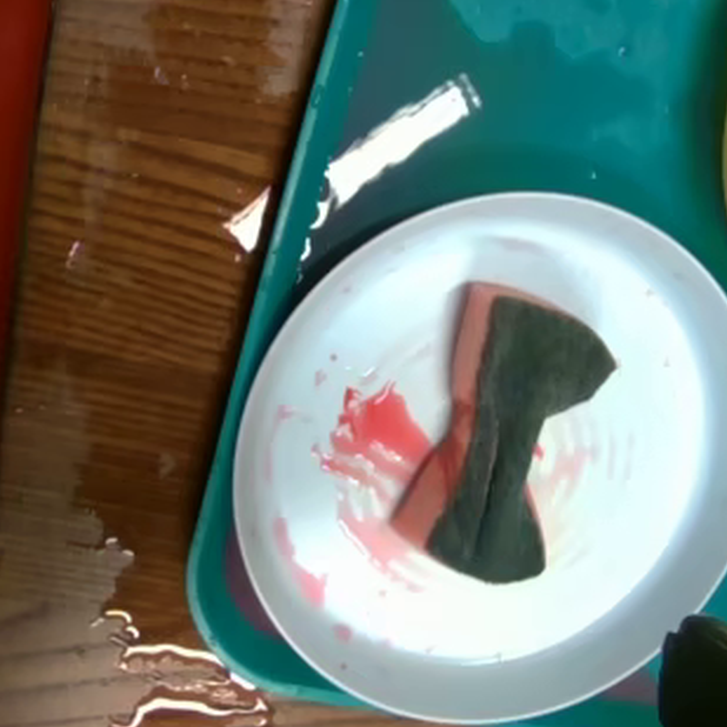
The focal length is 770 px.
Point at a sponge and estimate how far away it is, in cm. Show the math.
Position in the image: (535, 363)
Endpoints: (455, 568), (549, 307)
Size in the image = sqrt((549 - 455)^2 + (568 - 307)^2) = 277 px
Physical size ≈ 9.0 cm
Distance = focal length * physical size / size in the image = 770 * 9.0 / 277 = 25.0 cm
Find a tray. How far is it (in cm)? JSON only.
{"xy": [523, 71], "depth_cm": 25.0}
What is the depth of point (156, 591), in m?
0.270
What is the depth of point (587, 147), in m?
0.258
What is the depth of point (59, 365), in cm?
25.0
